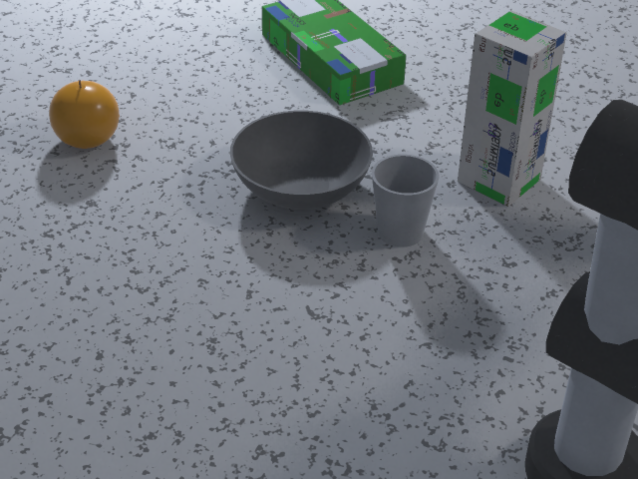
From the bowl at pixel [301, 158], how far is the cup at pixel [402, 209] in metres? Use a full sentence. The distance from the bowl at pixel [301, 158] to the cup at pixel [402, 209] is 0.20 m.
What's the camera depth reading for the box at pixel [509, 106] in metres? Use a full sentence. In camera coordinates, the box at pixel [509, 106] has a depth of 1.22 m.
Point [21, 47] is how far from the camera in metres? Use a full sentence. The distance between the camera and point [21, 47] comes out to 1.55 m.
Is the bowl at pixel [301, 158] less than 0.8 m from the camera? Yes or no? No.
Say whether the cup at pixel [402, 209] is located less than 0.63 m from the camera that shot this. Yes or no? No.
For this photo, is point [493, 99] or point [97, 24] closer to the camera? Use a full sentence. Between point [493, 99] and point [97, 24], the lens is nearest to point [493, 99].
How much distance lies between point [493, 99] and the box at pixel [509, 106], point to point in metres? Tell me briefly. Straight-line distance, point [493, 99] to the box at pixel [509, 106]: 0.02 m.
